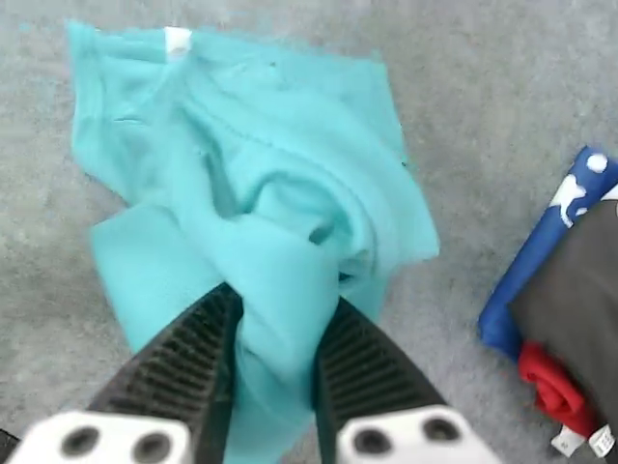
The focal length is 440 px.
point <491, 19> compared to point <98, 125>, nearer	Point <98, 125>
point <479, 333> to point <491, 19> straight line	20.4 centimeters
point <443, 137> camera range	28.5 centimeters
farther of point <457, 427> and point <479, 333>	Point <479, 333>
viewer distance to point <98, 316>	28.0 centimeters
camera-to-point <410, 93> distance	28.2 centimeters
